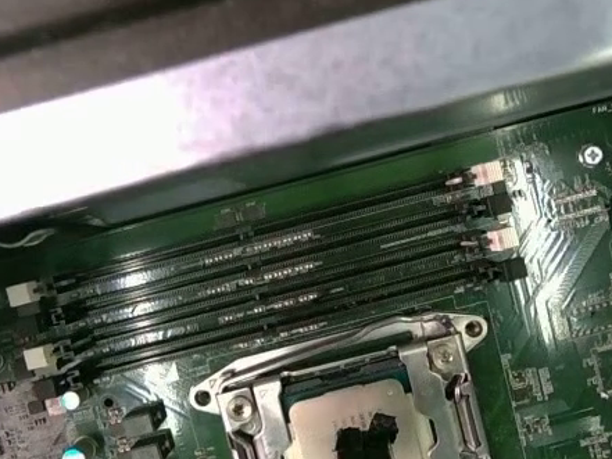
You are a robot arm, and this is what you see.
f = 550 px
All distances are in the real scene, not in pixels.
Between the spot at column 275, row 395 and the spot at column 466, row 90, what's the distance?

About 16.0 centimeters, straight-line.

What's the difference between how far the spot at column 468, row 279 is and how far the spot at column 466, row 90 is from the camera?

Looks like 14.6 centimeters.

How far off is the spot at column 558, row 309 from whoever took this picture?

Its depth is about 18.3 centimeters.

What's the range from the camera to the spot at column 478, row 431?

That's 17.9 centimeters.

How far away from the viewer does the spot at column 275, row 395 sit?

18.1 centimeters, roughly.

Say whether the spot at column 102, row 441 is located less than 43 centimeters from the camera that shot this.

yes

